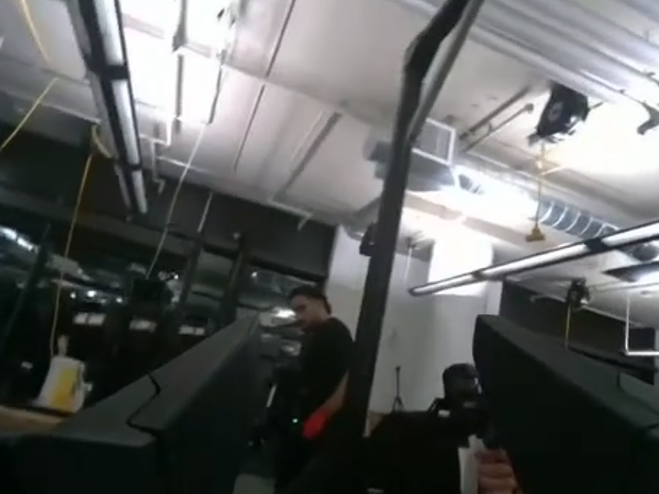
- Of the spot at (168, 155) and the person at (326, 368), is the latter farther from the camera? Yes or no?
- no
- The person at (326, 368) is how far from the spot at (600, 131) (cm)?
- 217.0 cm
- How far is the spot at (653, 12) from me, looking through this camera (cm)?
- 180.9 cm
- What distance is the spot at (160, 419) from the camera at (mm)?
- 59 mm
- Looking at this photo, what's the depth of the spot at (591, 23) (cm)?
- 191.6 cm
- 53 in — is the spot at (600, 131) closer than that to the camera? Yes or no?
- no
